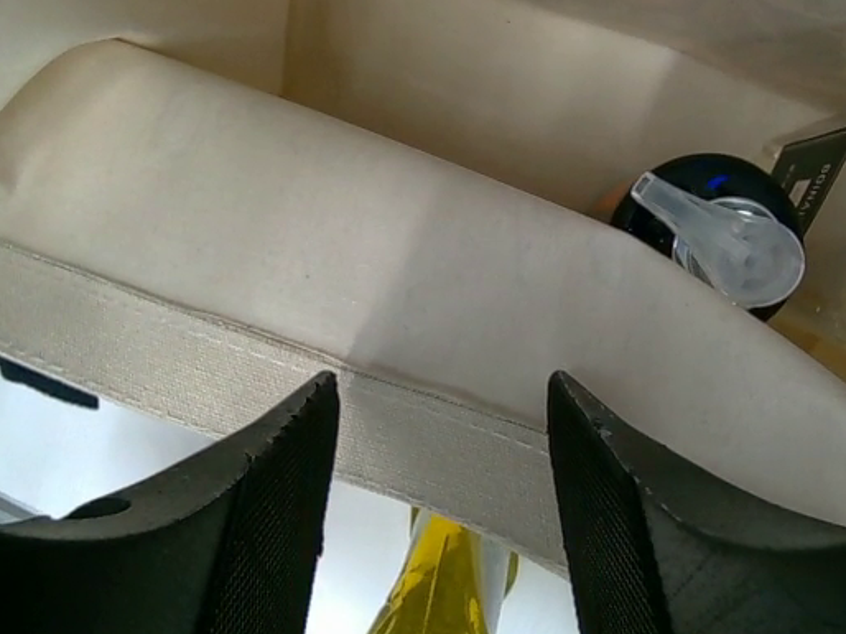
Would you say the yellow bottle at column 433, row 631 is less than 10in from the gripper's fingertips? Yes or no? yes
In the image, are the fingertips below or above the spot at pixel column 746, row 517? above
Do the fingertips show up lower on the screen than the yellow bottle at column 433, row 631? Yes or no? no
